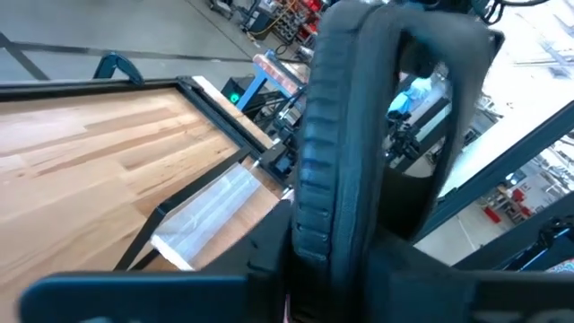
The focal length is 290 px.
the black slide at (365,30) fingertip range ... 2.6 inches
